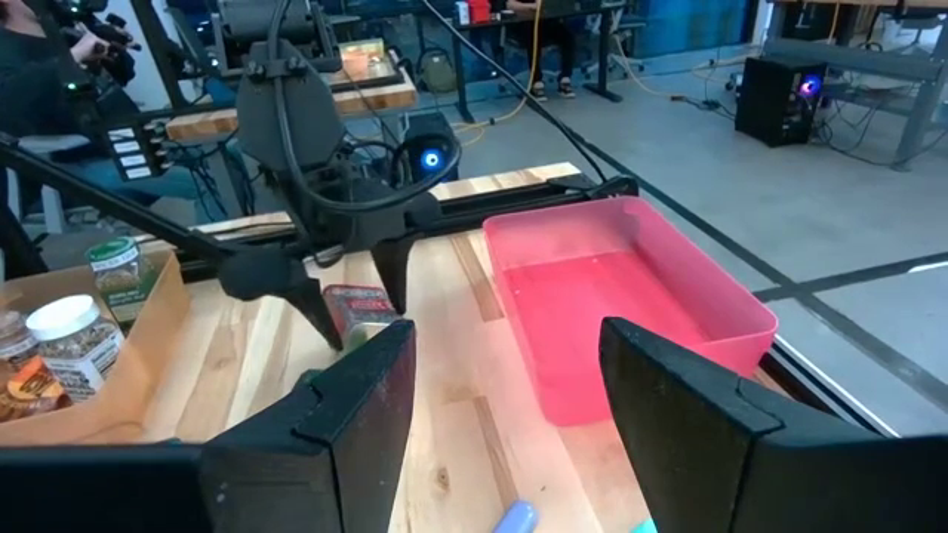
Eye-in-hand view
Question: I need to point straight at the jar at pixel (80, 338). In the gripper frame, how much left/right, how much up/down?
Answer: Left: 33.0 cm and down: 13.3 cm

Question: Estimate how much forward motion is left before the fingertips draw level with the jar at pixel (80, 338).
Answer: 24.5 cm

